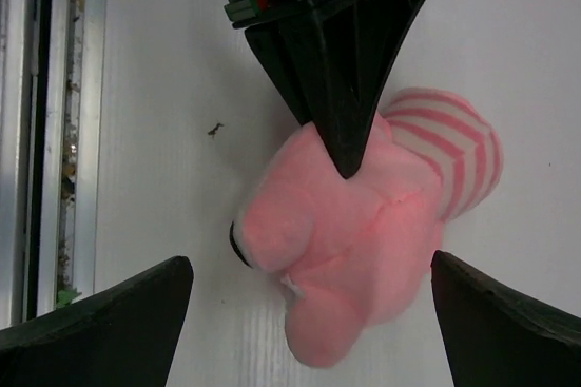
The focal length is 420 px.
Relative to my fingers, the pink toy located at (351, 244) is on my right.
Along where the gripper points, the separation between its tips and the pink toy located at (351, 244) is 1 in.
